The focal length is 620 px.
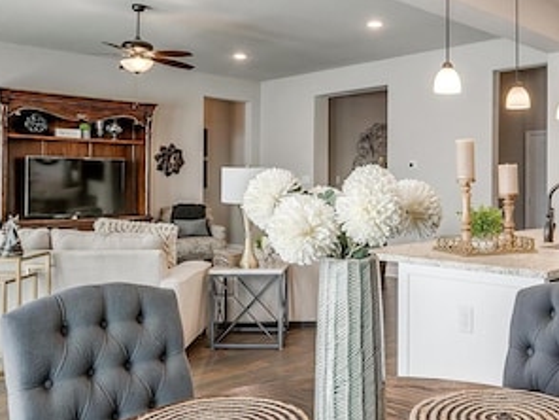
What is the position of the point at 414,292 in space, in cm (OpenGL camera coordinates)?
(66, -40, -293)

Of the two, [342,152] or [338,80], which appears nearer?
[338,80]

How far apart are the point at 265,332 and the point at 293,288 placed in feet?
1.39

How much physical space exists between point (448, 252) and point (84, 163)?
240 inches

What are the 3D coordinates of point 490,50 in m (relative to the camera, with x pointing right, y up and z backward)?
(2.43, 1.84, -6.86)

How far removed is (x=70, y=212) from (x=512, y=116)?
19.7 ft

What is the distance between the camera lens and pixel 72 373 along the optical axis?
1.58m

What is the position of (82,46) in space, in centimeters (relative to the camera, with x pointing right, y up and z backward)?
(-228, 194, -785)

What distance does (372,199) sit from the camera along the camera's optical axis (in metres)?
0.93

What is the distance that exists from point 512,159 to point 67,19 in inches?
231

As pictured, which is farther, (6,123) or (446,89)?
(6,123)

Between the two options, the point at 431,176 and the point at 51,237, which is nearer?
the point at 51,237

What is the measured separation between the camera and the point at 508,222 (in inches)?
118

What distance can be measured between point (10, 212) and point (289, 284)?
4080 mm

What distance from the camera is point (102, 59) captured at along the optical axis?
8.50m

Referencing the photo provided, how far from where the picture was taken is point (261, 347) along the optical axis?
15.1 ft

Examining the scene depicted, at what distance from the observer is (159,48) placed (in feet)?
25.6

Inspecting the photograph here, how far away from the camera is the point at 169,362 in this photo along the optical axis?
171cm

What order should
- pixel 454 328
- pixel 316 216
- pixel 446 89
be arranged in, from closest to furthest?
pixel 316 216, pixel 454 328, pixel 446 89

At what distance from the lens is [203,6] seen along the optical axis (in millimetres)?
5972

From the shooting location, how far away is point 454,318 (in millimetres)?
2768

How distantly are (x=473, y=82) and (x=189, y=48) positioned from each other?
3.40m

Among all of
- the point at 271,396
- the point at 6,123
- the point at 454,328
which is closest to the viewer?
the point at 271,396
